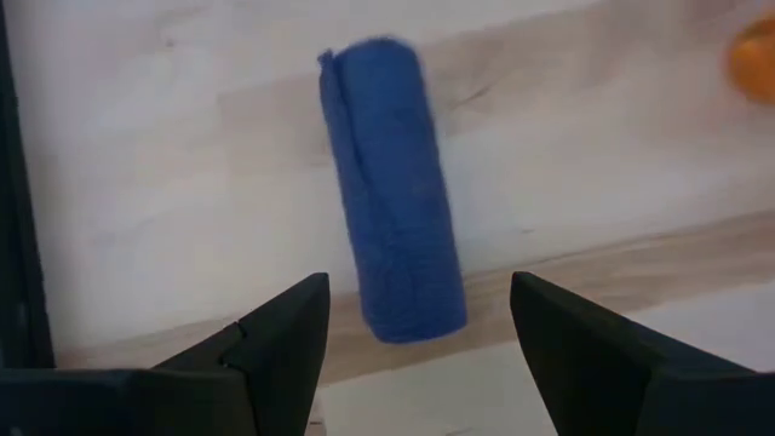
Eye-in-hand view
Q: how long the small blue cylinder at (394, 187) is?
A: around 109 mm
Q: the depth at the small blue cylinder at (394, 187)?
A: About 139 mm.
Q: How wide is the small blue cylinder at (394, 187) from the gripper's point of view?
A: It measures about 38 mm.
